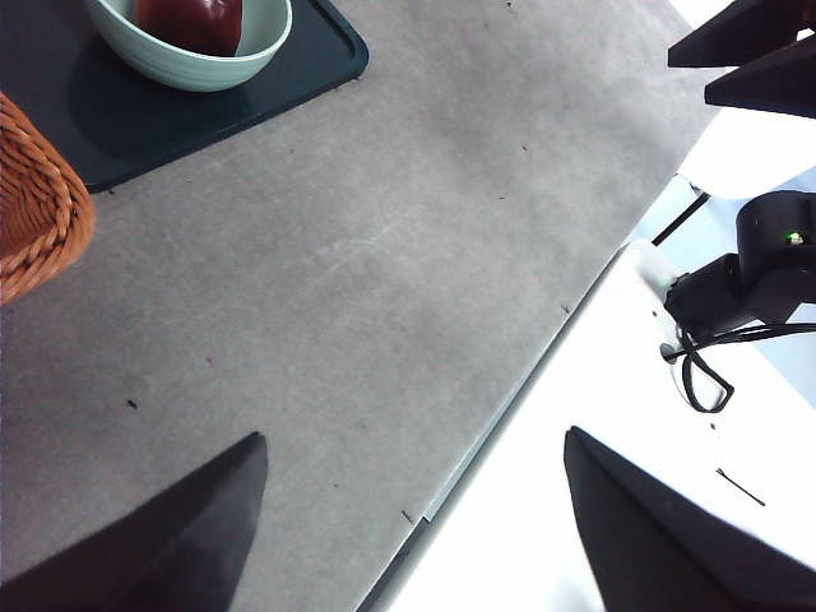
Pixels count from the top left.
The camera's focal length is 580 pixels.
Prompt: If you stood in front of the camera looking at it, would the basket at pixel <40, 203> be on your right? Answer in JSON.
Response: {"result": "yes"}

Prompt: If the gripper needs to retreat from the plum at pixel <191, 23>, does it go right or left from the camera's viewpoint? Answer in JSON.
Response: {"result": "right"}

